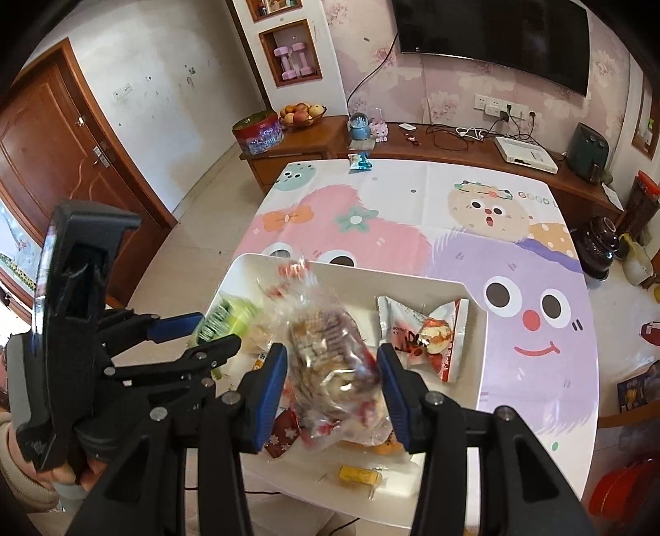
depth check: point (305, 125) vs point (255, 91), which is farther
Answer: point (255, 91)
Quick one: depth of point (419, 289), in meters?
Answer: 0.263
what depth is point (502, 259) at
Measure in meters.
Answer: 0.330
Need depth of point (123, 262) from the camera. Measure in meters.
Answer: 1.518
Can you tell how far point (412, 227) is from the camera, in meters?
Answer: 0.400
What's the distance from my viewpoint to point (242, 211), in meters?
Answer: 1.640
